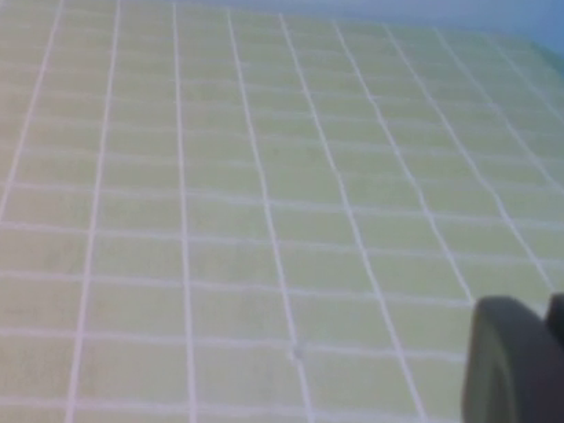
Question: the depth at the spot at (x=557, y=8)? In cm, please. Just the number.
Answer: 79.6

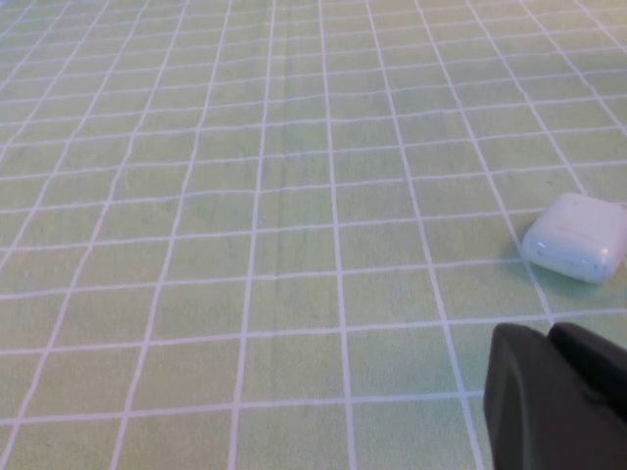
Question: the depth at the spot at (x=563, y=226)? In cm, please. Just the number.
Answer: 29.6

